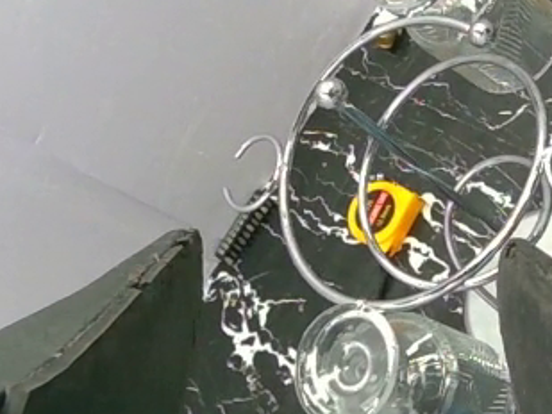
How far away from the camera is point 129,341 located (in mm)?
110

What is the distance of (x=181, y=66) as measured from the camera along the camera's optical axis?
0.671 m

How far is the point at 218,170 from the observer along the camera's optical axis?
0.739 m

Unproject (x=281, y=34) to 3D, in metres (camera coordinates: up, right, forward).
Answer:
(0.162, 0.007, 0.718)

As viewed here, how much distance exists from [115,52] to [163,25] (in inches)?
1.84

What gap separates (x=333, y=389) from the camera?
350 mm

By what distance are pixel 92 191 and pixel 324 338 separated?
0.364m

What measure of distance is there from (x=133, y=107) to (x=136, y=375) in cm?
56.7

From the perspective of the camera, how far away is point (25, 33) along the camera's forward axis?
587 mm

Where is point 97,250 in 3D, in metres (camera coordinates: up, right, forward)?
(-0.037, -0.153, 0.697)

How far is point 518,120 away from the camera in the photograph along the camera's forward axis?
613 millimetres

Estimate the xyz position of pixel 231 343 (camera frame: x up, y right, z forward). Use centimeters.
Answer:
(-12.5, -3.9, 73.0)

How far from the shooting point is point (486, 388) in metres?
0.380

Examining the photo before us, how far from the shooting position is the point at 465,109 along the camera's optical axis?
2.135 feet

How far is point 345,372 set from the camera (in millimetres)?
349

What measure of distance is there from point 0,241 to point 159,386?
1.816 feet
